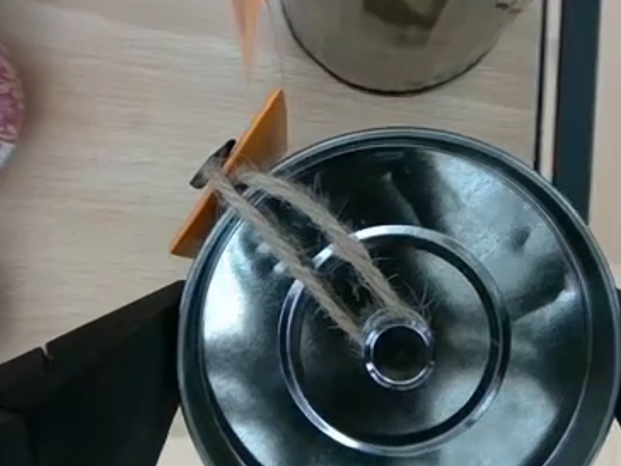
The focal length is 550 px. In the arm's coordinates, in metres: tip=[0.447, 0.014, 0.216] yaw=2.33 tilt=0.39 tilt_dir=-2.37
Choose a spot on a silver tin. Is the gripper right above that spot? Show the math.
Silver tin: at (396, 316)
Going straight down, the gripper lands at: (388, 307)
Gap right in the picture: about -0.001 m
Gap up in the picture: about 0.001 m
Picture right, in the arm's axes = (cos(yaw), sin(yaw)) = (cos(2.33), sin(2.33)) = (-0.688, 0.725)
Picture up, in the arm's axes = (-sin(yaw), cos(yaw)) = (-0.725, -0.688)
Move = gap right * picture right + gap up * picture up = -0.001 * (-0.688, 0.725) + 0.001 * (-0.725, -0.688) = (0.000, -0.001) m
New position = tip + move = (0.447, 0.014) + (0.000, -0.001) = (0.447, 0.013) m
Length of the move = sqrt(0.000^2 + (-0.001)^2) = 0.001 m
Lined up (within 0.02 m)? 0.001 < 0.02, so yes
